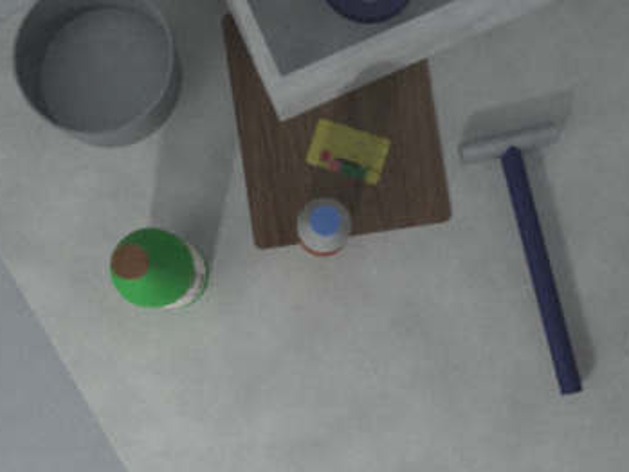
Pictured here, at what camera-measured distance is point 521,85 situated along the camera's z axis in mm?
1141

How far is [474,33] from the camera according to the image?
3.697 feet

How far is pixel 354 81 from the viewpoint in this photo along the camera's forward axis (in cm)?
109.4

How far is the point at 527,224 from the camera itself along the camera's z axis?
110.4cm

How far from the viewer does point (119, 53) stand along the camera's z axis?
44.70 inches
